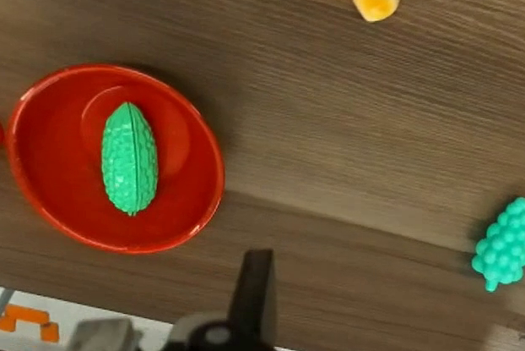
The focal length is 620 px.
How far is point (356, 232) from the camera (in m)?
0.545
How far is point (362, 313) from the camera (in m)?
0.595
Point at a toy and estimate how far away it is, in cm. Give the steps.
Pixel: (500, 260)
Edges: (487, 290), (524, 198)
Apparent size = sqrt((524 - 487)**2 + (290 - 198)**2) = 99 px
Physical size ~ 8.4 cm
Depth = focal length * physical size / apparent size = 620 * 8.4 / 99 = 52.6 cm
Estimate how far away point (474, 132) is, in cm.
49.1
